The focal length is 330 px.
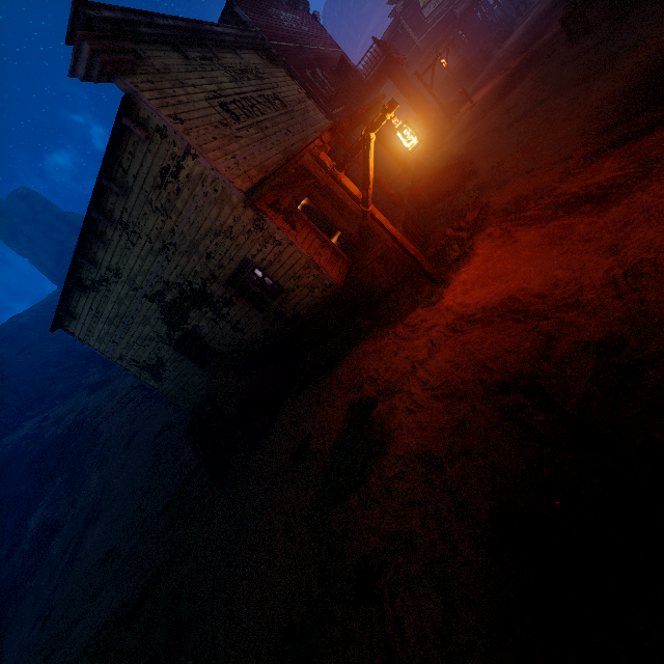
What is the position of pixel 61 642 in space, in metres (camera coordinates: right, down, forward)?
(-8.14, 9.36, 10.00)

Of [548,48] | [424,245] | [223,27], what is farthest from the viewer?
[548,48]

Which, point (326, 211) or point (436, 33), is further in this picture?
point (436, 33)

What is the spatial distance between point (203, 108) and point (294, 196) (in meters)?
3.07

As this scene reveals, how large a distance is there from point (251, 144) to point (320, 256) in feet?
12.6

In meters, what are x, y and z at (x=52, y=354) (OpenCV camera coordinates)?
(-36.42, 2.91, 43.25)

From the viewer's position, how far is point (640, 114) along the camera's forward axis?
17.8 feet

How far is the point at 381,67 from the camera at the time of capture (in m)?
17.1

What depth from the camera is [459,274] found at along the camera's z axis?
6.50 m

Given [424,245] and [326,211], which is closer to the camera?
[424,245]

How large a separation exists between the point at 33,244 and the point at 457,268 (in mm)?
103597

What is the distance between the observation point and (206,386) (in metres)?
13.1

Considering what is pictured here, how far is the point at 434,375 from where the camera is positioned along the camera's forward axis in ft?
16.4

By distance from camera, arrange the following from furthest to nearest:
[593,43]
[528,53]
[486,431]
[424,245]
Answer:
[528,53]
[593,43]
[424,245]
[486,431]

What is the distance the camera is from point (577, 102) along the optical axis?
7676 millimetres

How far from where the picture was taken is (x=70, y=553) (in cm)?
1675

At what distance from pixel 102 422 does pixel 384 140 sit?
26.9 metres

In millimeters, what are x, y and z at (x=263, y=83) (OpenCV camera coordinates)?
(-2497, -8993, 12016)

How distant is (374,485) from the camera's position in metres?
4.40

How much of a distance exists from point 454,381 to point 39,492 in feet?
109

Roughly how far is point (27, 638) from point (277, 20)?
103ft

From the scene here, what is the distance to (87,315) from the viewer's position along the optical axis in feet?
39.8
